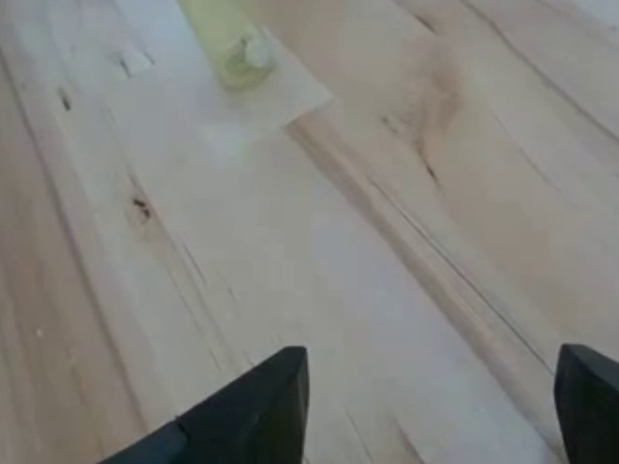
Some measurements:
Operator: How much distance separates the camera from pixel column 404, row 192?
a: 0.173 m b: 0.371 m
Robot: a
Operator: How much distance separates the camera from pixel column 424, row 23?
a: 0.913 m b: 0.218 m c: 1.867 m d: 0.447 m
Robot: b
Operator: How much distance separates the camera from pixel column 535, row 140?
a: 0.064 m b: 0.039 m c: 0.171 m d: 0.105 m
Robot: c
